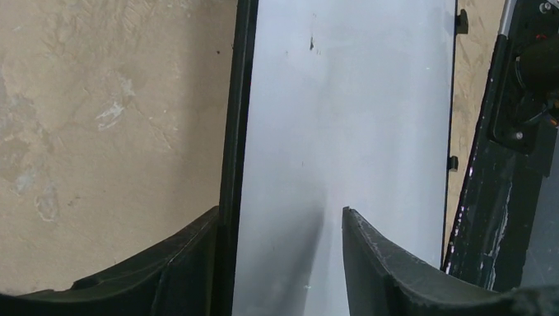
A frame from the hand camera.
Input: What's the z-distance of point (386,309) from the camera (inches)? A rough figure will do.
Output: around 3 in
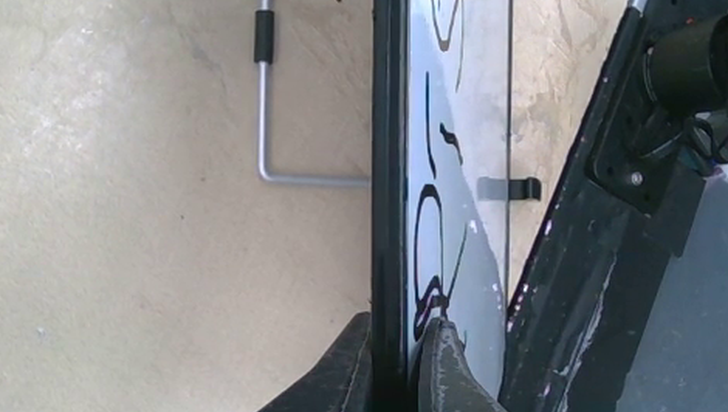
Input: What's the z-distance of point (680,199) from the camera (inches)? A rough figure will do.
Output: around 19 in
